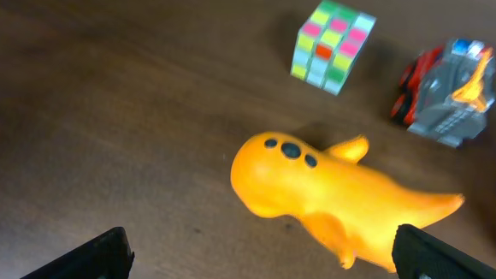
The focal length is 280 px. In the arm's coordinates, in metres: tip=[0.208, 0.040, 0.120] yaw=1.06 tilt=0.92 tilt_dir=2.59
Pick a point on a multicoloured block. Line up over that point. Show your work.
Multicoloured block: at (335, 30)
Where the gripper would land: (255, 262)
Gap right in the picture ≈ 0.069 m
Gap up in the picture ≈ 0.194 m
Picture right, in the arm's axes = (cos(yaw), sin(yaw)) = (cos(1.06), sin(1.06)) = (0.489, 0.872)
Picture up, in the arm's axes = (-sin(yaw), cos(yaw)) = (-0.872, 0.489)
Move = gap right · picture right + gap up · picture up = 0.069 · (0.489, 0.872) + 0.194 · (-0.872, 0.489) = (-0.135, 0.155) m
Goal = tip + move = (0.208, 0.040) + (-0.135, 0.155) = (0.073, 0.195) m
Length of the move = √((-0.135)² + 0.155²) = 0.206 m
Lined up already (within 0.02 m)? 0.206 ≥ 0.02, so no
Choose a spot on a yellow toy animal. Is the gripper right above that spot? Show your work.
Yellow toy animal: at (304, 183)
Where the gripper would land: (255, 262)
Gap right in the picture ≈ 0.030 m
Gap up in the picture ≈ 0.044 m
Picture right, in the arm's axes = (cos(yaw), sin(yaw)) = (cos(1.06), sin(1.06)) = (0.489, 0.872)
Picture up, in the arm's axes = (-sin(yaw), cos(yaw)) = (-0.872, 0.489)
Move = gap right · picture right + gap up · picture up = 0.030 · (0.489, 0.872) + 0.044 · (-0.872, 0.489) = (-0.024, 0.048) m
Goal = tip + move = (0.208, 0.040) + (-0.024, 0.048) = (0.184, 0.088) m
Length of the move = √((-0.024)² + 0.048²) = 0.054 m
Lined up (within 0.02 m)? 0.054 ≥ 0.02, so no
